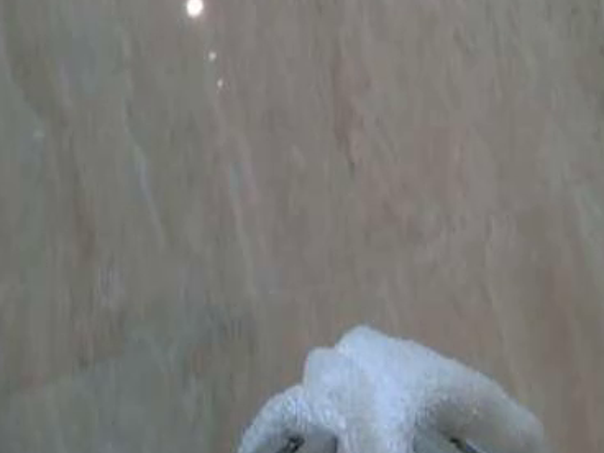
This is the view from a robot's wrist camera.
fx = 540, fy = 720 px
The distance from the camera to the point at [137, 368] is 11.1 inches.
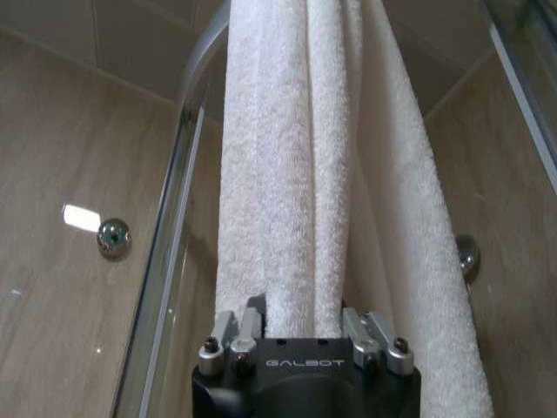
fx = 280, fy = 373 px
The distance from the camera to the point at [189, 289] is 33.1 inches.
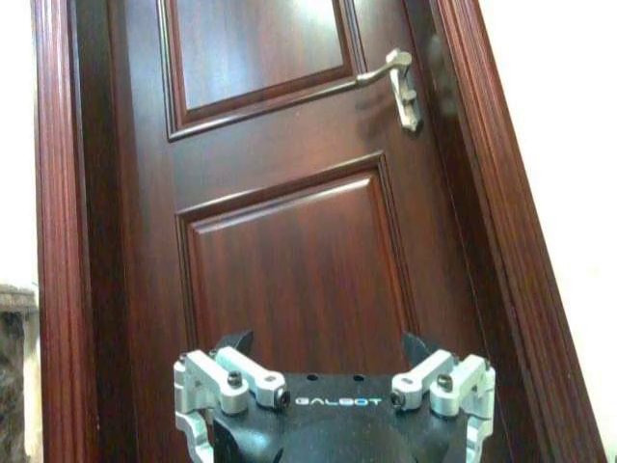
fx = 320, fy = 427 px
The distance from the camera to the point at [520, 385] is 18.8 inches.
